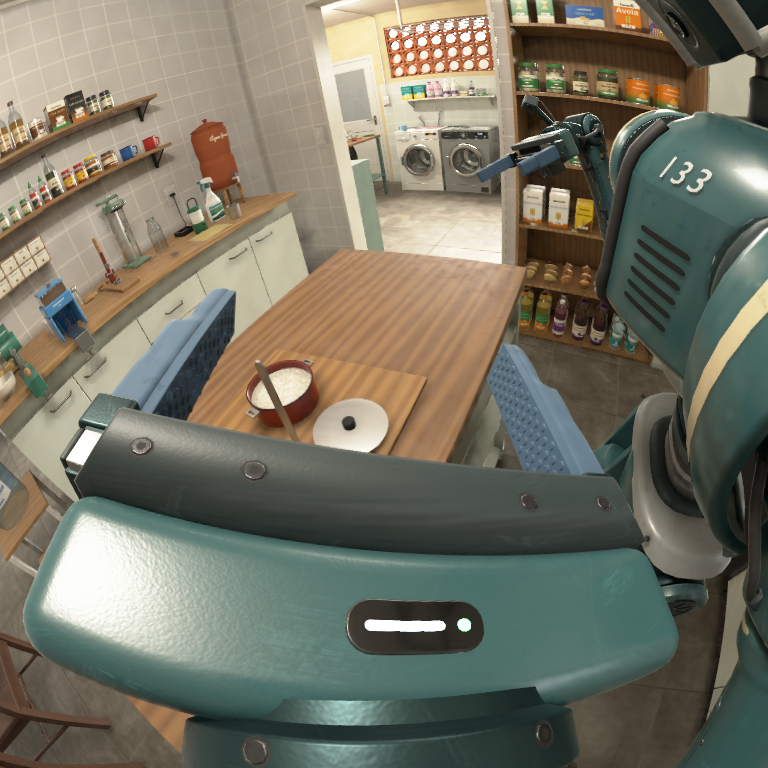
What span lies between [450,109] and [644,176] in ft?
17.24

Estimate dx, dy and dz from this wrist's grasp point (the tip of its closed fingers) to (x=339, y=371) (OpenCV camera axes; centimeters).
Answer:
(-8.2, -0.5, 58.6)

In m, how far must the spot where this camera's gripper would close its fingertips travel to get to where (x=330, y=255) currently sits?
2.86

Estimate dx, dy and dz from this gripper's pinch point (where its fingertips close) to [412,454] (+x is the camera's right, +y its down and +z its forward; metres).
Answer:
(0.050, 0.130, 0.430)

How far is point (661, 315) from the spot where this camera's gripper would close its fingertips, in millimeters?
221

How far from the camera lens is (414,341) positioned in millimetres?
788

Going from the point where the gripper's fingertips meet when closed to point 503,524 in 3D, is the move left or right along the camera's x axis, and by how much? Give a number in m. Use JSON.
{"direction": "right", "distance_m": 0.027}

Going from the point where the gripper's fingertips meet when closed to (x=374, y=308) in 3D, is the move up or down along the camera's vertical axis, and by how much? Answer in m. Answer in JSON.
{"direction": "up", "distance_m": 0.165}

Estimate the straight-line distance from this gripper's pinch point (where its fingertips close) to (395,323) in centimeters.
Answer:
70.6

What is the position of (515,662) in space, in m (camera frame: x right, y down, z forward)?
(0.018, 0.038, 0.040)

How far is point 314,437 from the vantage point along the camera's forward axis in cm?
61.2

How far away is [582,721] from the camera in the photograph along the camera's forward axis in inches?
28.47

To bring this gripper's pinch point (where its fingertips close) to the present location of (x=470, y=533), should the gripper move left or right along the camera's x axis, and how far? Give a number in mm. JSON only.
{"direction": "right", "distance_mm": 20}

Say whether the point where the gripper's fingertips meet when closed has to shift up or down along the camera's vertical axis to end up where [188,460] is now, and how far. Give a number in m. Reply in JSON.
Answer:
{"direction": "down", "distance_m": 0.032}

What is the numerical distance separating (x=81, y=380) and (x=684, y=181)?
1.85 metres

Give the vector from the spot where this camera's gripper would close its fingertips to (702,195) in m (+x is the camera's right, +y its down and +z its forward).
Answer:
(0.202, -0.097, 0.001)

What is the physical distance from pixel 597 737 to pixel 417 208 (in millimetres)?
4603

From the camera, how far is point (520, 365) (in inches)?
5.58

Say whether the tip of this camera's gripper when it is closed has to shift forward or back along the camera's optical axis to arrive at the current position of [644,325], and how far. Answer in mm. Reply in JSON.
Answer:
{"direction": "forward", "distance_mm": 91}

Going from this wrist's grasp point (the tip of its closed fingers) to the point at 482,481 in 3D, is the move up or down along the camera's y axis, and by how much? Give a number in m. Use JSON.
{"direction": "down", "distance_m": 0.038}
